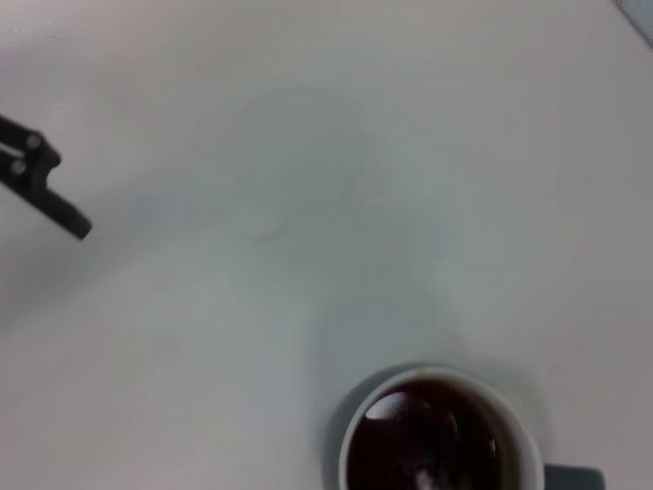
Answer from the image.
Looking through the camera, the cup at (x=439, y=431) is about 0.317 m away.
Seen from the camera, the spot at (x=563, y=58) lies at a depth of 0.398 m.
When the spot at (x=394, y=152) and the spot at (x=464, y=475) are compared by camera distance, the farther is the spot at (x=394, y=152).
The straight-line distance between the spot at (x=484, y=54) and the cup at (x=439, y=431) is 0.236 m.
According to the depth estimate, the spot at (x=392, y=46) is 0.400 m from the camera.
